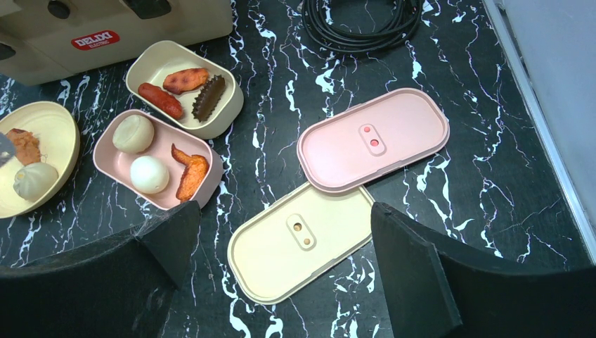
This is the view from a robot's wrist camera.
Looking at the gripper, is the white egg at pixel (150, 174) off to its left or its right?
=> left
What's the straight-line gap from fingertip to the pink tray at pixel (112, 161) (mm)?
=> 407
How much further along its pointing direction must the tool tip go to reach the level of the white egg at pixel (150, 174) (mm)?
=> 171
